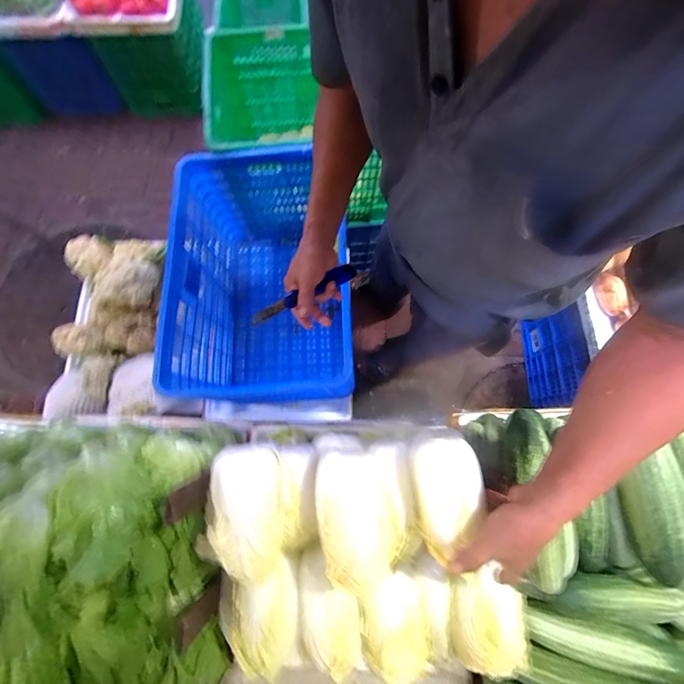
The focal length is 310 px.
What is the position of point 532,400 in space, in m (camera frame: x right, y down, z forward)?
(0.766, 0.236, 1.241)

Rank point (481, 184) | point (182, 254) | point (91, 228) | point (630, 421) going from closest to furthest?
point (481, 184) → point (630, 421) → point (182, 254) → point (91, 228)

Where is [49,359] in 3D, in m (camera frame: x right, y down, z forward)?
(-1.292, 0.076, 1.366)

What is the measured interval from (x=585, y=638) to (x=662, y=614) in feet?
0.429

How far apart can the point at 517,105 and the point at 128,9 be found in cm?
188.1

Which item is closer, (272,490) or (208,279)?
(272,490)

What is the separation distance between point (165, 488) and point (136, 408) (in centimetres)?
44.6

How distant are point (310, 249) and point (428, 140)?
0.838ft

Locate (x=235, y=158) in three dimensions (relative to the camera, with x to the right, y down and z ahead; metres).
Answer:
(-0.263, -0.452, 0.761)

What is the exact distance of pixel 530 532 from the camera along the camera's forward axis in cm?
34.2

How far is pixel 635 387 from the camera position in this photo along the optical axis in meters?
0.308

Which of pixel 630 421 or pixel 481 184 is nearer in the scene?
pixel 481 184

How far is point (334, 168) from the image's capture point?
17.85 inches

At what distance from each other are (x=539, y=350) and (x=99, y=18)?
2.217m

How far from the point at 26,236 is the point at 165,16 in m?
1.091

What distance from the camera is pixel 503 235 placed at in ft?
0.841

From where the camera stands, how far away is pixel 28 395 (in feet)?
4.251

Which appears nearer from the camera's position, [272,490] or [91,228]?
[272,490]

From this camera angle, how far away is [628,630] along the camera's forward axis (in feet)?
1.422

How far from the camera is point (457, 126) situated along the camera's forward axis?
0.700 ft

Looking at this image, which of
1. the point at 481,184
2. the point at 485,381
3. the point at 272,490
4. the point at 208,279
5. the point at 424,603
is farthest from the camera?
the point at 485,381

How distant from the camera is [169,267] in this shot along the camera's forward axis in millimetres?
671

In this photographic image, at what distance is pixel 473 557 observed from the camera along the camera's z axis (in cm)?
36.6
